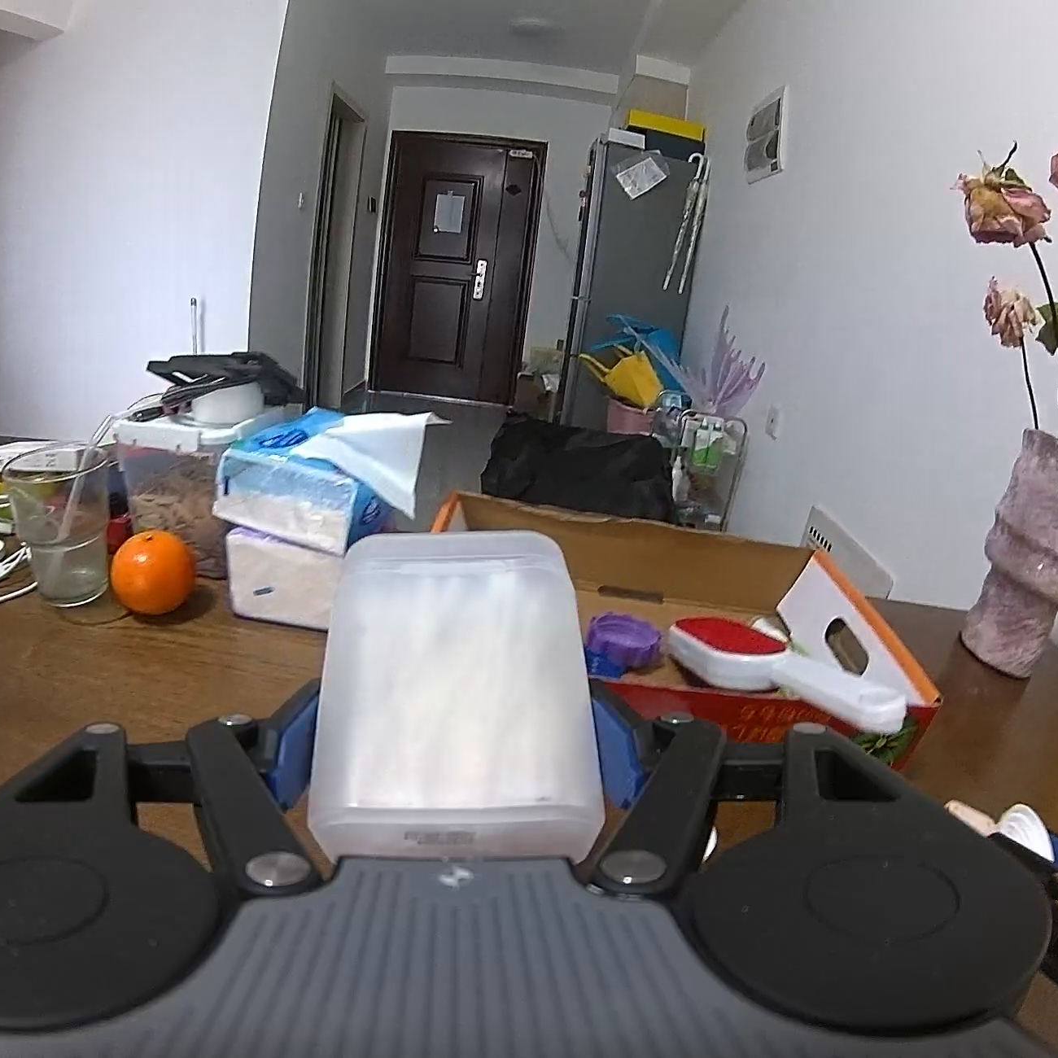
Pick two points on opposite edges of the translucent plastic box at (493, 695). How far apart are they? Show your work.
Real size ≈ 5.4 cm
Endpoints: (319, 695), (589, 695)
Size in pixels = 589 - 319 = 270 px
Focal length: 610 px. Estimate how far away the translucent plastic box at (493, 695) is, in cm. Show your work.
Depth = focal length · real size / size in pixels = 610 · 5.4 / 270 = 12.2 cm
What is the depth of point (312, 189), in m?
2.814
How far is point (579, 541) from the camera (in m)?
0.497
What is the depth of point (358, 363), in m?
4.389
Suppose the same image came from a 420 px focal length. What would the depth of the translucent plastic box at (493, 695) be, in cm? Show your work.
Depth = focal length · real size / size in pixels = 420 · 5.4 / 270 = 8.4 cm
